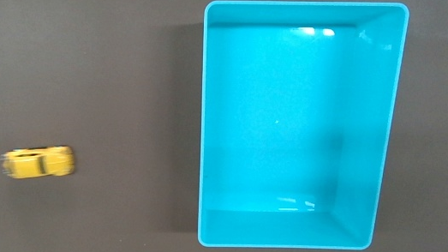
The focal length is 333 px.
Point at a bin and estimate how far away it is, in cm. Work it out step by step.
Position in the image: (383, 121)
Edge pixels: (201, 122), (391, 126)
Apparent span = sqrt((391 - 201)^2 + (126 - 122)^2) = 190 px
True span ≈ 25.6 cm
Distance from the camera = focal length * true span / apparent span = 333 * 25.6 / 190 = 44.9 cm
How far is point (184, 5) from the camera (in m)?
0.48
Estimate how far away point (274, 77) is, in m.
0.50
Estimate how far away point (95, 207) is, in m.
0.56
